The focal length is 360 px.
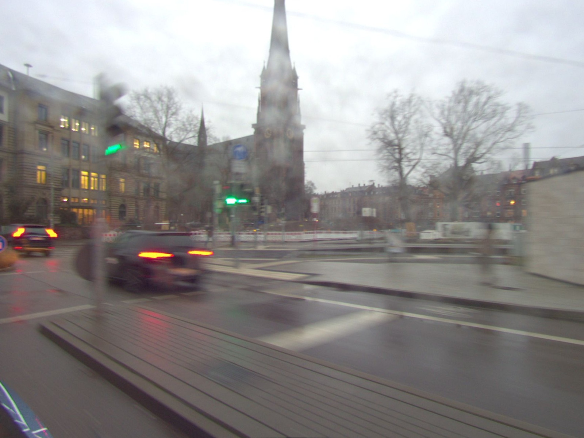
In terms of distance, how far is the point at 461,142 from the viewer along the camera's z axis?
158 ft

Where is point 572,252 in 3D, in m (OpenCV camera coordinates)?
(7.19, 0.83, 9.21)

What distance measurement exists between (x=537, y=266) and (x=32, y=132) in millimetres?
60453

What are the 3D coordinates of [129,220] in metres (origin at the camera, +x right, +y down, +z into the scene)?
(-29.78, 0.28, 67.19)

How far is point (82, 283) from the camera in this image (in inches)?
393

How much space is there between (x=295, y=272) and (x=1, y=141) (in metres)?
54.7

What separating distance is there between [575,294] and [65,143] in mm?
65191

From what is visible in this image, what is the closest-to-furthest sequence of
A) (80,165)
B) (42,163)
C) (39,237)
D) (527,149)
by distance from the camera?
(39,237) < (527,149) < (42,163) < (80,165)

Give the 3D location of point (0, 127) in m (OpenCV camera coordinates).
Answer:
(-38.43, -11.78, 48.80)

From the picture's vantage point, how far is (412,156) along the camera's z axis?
47.9 meters

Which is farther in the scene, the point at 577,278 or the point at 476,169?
the point at 476,169

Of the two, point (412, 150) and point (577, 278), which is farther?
point (412, 150)

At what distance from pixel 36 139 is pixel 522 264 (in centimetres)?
5976

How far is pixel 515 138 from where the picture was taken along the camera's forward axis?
46401mm

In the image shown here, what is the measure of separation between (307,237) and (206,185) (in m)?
18.2

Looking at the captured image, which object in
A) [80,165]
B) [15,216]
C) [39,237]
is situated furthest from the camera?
[80,165]

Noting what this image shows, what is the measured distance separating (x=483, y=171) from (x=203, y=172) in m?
37.7

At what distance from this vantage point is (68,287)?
30.5ft

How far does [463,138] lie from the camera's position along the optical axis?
47837mm

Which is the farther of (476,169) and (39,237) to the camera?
(476,169)

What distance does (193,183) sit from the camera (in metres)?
58.4

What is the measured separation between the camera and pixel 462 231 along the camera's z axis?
33768 millimetres

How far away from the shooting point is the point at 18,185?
4424cm
